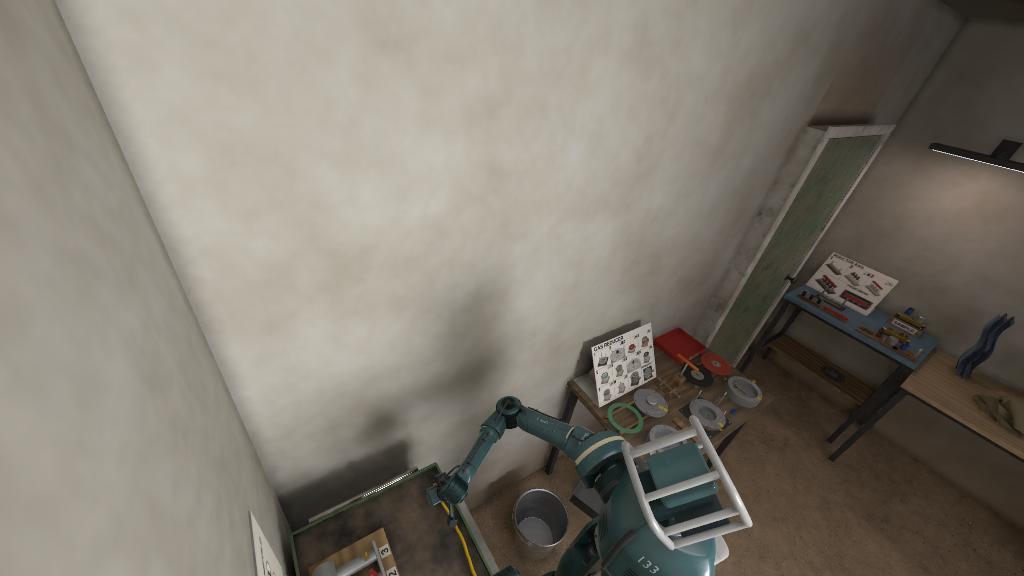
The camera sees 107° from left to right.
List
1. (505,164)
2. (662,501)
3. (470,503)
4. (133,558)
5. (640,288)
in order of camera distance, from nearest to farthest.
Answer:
(133,558) < (662,501) < (505,164) < (640,288) < (470,503)

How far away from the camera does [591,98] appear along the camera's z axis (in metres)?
1.06

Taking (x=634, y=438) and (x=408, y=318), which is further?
(x=634, y=438)

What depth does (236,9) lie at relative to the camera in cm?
59.1

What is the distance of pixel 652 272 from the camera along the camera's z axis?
71.06 inches

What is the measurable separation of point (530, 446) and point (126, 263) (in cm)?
197.1

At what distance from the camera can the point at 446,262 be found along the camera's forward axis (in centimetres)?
109.1

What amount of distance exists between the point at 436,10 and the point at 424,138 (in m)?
0.24

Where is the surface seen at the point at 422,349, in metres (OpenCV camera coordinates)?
(-0.287, 0.197, 1.233)

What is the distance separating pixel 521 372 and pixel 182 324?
118.9 cm

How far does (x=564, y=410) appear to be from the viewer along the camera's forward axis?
2048 millimetres

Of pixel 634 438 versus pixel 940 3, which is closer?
pixel 634 438

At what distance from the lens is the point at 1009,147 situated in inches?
85.94

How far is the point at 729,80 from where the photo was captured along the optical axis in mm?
1341

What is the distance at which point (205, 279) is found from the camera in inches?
30.46

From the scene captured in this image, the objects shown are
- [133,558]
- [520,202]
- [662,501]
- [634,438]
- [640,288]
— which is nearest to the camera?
[133,558]

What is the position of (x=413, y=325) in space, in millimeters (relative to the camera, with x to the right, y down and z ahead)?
(-296, 113, 1154)

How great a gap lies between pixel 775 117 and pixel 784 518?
231.1cm

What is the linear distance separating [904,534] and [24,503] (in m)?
3.71

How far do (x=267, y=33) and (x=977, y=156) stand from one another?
3.24 m

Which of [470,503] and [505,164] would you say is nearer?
[505,164]

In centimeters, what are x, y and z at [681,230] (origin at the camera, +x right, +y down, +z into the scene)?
(76.6, -26.0, 173.7)

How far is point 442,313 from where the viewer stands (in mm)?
1193
